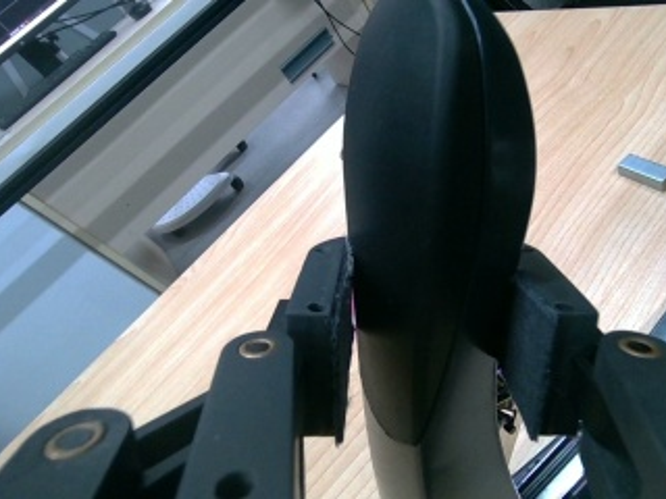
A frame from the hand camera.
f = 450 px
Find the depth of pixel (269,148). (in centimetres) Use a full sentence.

From the lens, pixel (269,148) is about 209.1 cm away.

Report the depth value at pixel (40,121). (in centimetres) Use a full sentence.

In this image, the depth of pixel (40,121) is roughly 116.4 cm.

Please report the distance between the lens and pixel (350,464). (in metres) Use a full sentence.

Seen from the camera, pixel (350,464) lies at a depth of 0.292 m.

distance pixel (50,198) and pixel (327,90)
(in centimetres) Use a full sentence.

distance from pixel (50,198) to pixel (327,90) is roughly 128.2 cm

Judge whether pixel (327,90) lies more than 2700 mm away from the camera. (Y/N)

N.

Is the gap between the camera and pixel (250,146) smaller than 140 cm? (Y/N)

N.

